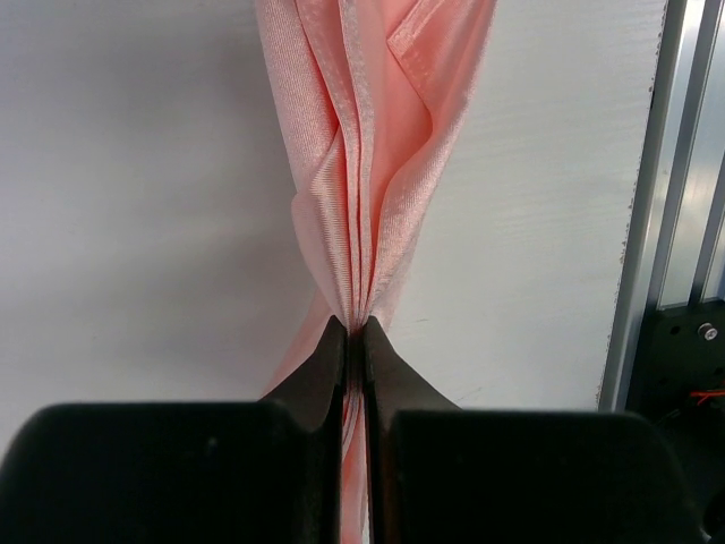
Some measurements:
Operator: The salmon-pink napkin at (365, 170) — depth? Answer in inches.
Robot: about 5.1in
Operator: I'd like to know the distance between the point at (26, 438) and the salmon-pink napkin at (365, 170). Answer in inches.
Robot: about 4.3in
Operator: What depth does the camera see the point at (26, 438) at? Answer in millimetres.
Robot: about 32mm
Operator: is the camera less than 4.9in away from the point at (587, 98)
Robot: no
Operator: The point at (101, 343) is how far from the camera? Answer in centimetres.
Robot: about 23.0cm
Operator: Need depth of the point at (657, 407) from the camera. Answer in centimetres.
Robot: about 30.0cm
